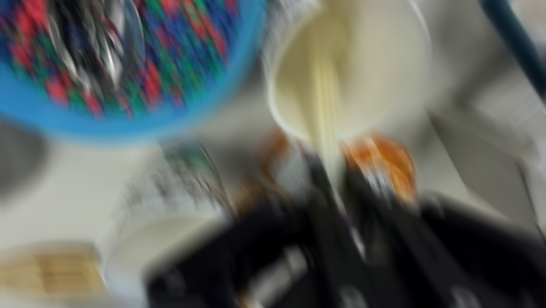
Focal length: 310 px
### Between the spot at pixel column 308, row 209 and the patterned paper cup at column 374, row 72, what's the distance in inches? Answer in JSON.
{"estimate_in": 4.5}

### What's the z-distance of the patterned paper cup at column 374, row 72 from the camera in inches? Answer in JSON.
{"estimate_in": 7.6}

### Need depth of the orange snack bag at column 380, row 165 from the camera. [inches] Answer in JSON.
{"estimate_in": 11.3}

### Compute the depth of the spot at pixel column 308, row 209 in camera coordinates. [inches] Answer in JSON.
{"estimate_in": 4.8}

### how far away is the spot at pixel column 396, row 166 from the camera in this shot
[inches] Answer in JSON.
{"estimate_in": 11.3}

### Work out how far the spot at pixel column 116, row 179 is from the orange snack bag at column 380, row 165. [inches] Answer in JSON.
{"estimate_in": 9.4}

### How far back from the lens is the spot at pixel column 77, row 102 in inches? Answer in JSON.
{"estimate_in": 7.6}

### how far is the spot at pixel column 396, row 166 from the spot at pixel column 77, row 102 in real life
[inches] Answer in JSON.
{"estimate_in": 10.0}

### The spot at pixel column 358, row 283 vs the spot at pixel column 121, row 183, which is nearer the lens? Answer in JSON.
{"estimate": "spot at pixel column 358, row 283"}

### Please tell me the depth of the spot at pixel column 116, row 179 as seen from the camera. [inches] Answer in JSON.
{"estimate_in": 10.9}

